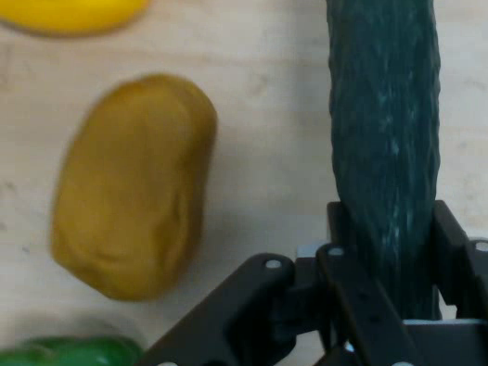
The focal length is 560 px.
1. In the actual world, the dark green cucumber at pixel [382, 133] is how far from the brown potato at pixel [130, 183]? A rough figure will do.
10 centimeters
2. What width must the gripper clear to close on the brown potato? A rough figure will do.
6 centimeters
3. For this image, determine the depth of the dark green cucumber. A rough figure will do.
17 centimeters
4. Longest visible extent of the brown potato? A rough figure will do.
9 centimeters
